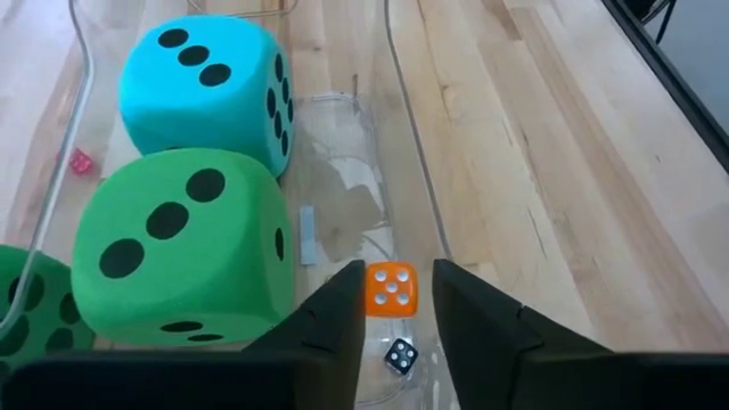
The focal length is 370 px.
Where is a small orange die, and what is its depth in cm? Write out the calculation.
Pixel: (391, 288)
Opposite edges: (391, 262), (391, 317)
Size in the image = 317 - 262 = 55 px
Actual size ~ 1.5 cm
Distance = focal length * actual size / size in the image = 370 * 1.5 / 55 = 10.1 cm
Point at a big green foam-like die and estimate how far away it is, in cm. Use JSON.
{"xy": [171, 256], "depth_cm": 14.4}
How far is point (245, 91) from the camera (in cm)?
19.2
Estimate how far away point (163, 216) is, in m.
0.15
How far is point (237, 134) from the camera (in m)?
0.20
